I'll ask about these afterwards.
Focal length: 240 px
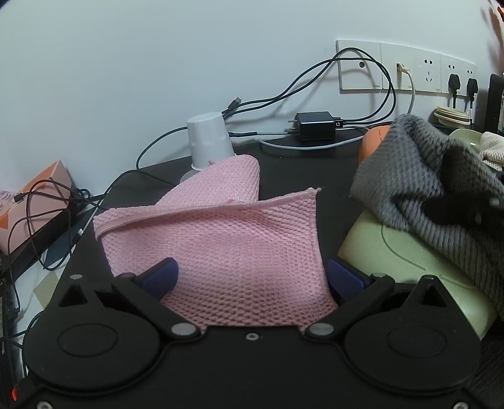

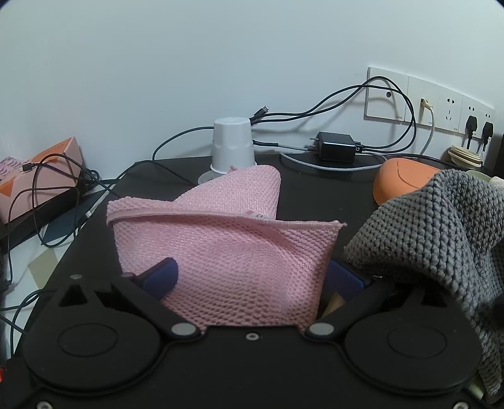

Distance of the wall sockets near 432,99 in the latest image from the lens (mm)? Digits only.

323

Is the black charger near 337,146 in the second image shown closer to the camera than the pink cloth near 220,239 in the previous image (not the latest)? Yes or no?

no

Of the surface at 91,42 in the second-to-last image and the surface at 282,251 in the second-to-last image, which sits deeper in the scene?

surface at 91,42 in the second-to-last image

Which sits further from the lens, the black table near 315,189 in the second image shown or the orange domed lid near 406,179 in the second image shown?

black table

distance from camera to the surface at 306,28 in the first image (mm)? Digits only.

288

